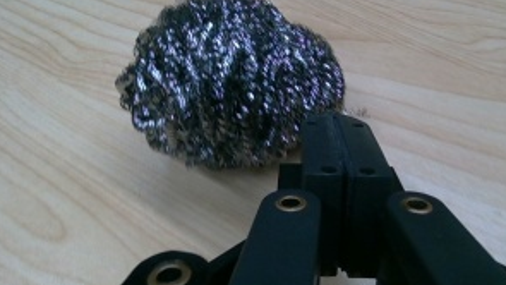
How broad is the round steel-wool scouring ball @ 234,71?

Something like 58 millimeters.

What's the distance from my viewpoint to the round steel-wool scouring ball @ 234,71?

Roughly 103 millimeters from the viewpoint.

